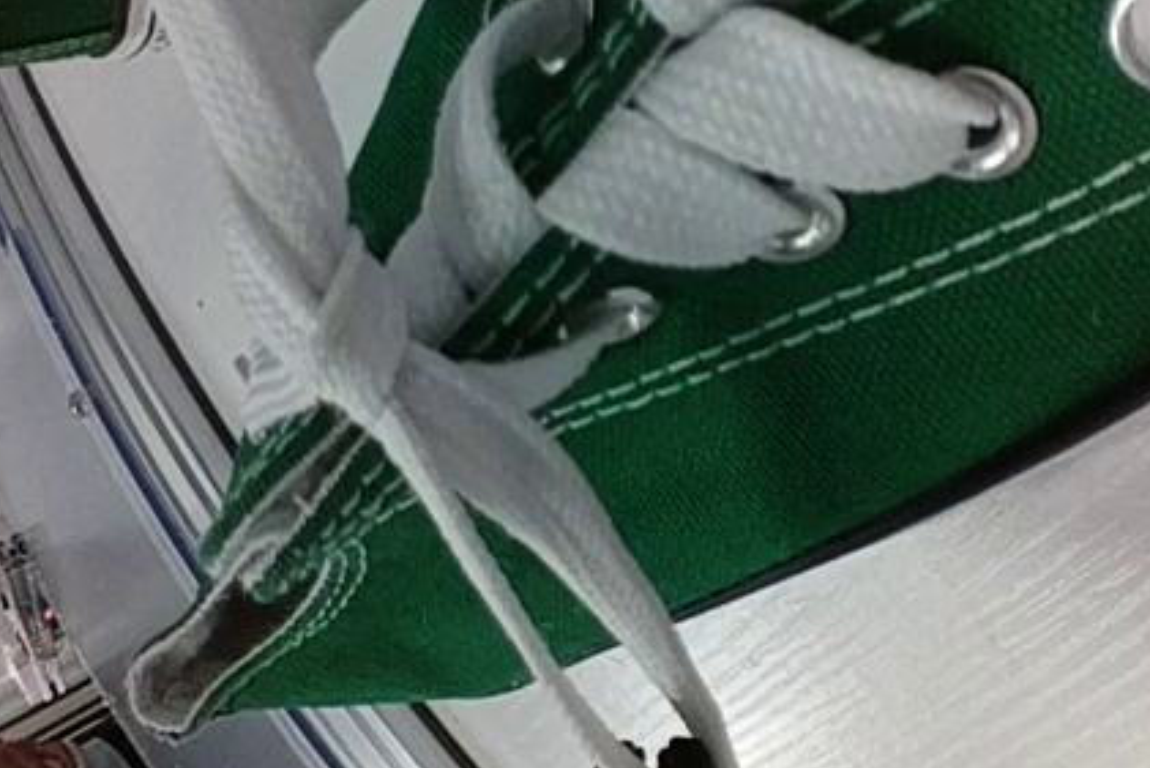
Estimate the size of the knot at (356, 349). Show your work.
Physical size ≈ 1.1 cm
Edges: (340, 409), (381, 262)
Apparent size = √((381 − 340)² + (409 − 262)²) = 153 px
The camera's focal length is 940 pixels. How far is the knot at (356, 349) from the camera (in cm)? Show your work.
Depth = focal length × physical size ÷ apparent size = 940 × 1.1 ÷ 153 = 6.8 cm
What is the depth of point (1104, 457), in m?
0.104
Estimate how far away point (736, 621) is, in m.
0.153
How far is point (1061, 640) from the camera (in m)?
0.115
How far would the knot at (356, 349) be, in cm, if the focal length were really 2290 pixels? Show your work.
Depth = focal length × physical size ÷ apparent size = 2290 × 1.1 ÷ 153 = 16.5 cm
